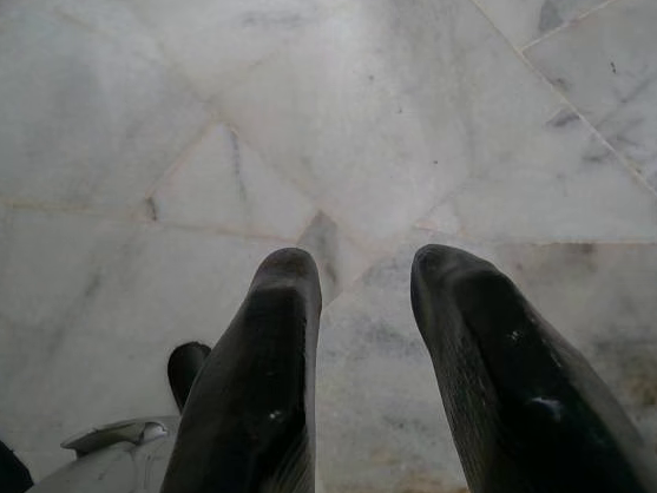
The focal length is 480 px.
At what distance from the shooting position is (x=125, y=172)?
0.65m

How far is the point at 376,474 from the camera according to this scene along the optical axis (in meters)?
0.66

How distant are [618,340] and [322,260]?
1.465 ft

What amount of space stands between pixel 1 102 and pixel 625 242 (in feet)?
3.00

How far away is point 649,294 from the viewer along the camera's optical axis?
28.16 inches

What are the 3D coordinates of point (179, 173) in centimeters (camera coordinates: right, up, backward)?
(-20.6, 10.1, -65.3)

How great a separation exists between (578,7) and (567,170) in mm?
262

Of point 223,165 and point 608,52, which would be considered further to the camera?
point 608,52

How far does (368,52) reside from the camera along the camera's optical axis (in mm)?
695

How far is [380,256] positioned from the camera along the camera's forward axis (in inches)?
26.55

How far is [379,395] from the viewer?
0.66 metres

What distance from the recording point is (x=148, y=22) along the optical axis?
2.176 ft

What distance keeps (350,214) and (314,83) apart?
198mm

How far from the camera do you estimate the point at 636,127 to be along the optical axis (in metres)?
0.73

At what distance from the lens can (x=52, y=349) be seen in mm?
622

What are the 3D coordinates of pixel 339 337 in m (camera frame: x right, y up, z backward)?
(0.015, -0.125, -0.661)

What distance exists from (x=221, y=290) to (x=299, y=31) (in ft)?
1.28

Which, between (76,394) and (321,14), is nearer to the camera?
(76,394)

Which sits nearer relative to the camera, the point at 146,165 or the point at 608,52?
the point at 146,165

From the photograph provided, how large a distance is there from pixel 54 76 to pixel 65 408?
1.482ft

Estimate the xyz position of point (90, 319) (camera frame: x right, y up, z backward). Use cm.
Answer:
(-31.7, -9.7, -62.9)
